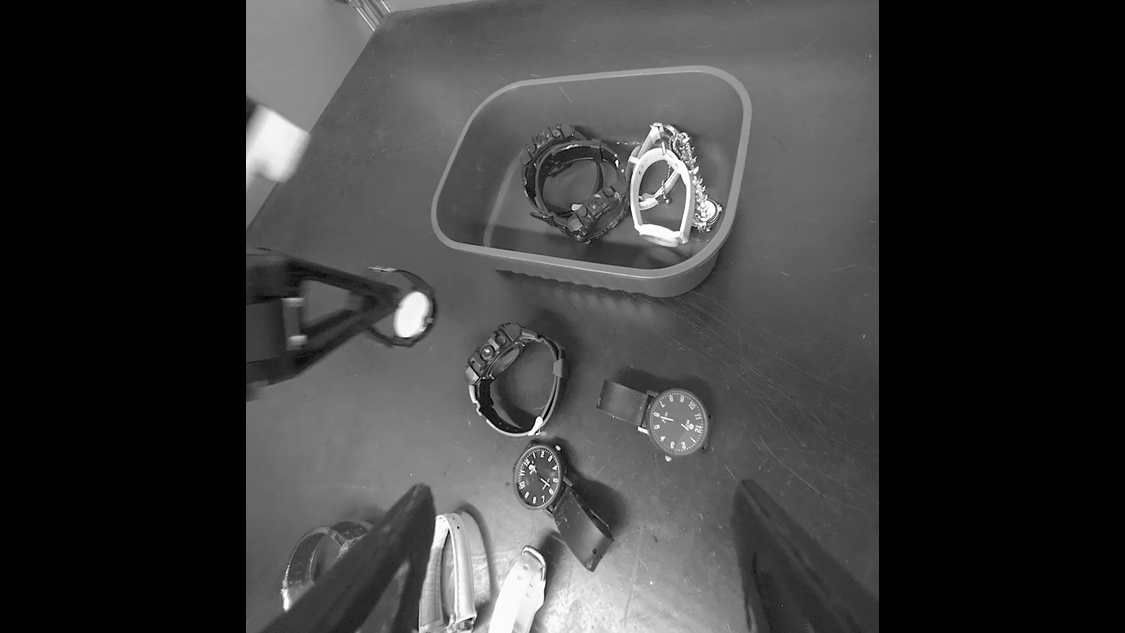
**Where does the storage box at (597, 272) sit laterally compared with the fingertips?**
Right by 0.6 inches

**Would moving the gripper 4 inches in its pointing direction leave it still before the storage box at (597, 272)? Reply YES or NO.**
YES

